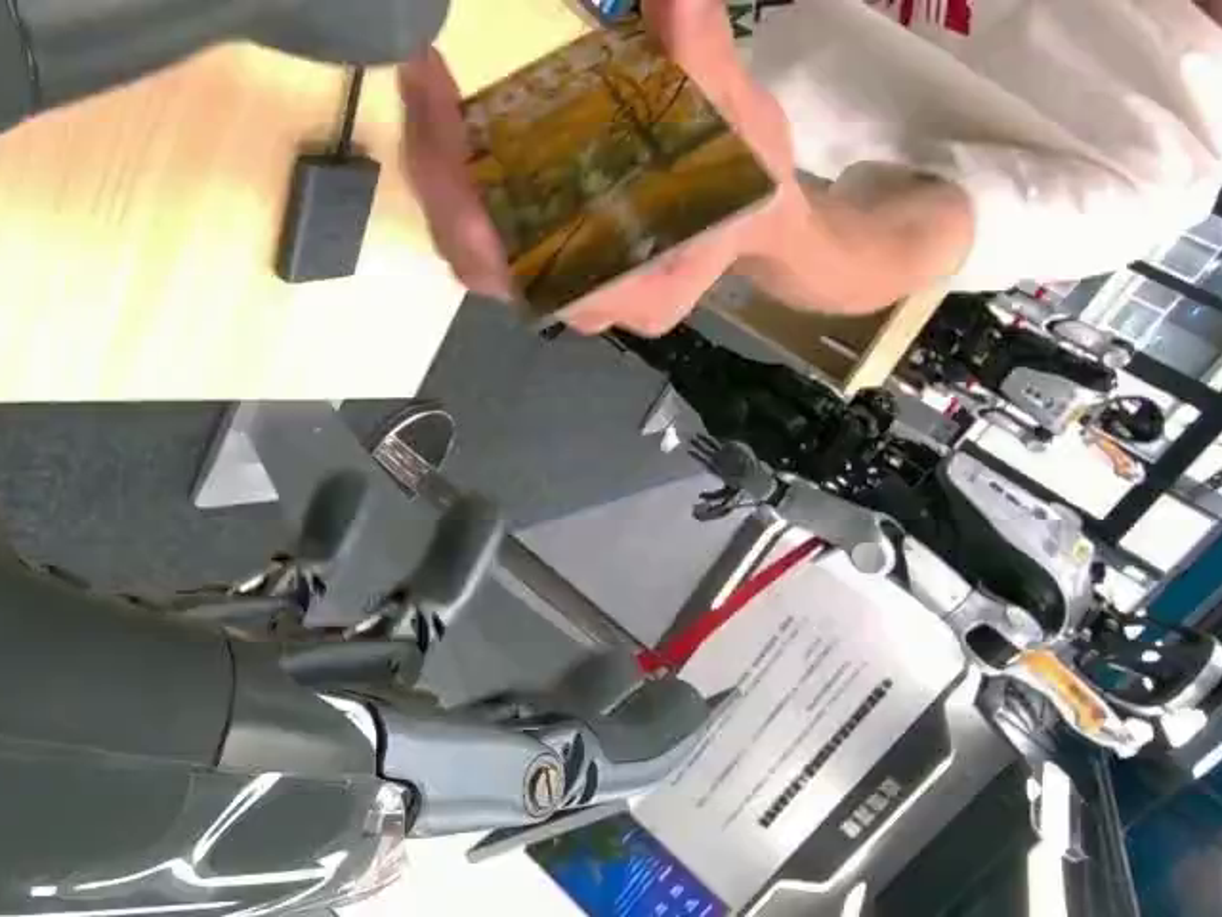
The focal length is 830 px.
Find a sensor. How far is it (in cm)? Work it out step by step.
Location: (325, 214)
Opposite edges: (292, 166), (374, 186)
Span in the image = sqrt((374 - 292)**2 + (186 - 166)**2) = 84 px
Actual span ~ 4.9 cm
Distance from the camera = focal length * actual span / span in the image = 830 * 4.9 / 84 = 48.4 cm
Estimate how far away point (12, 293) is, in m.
0.364
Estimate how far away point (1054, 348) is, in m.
3.467
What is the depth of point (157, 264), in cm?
41.4
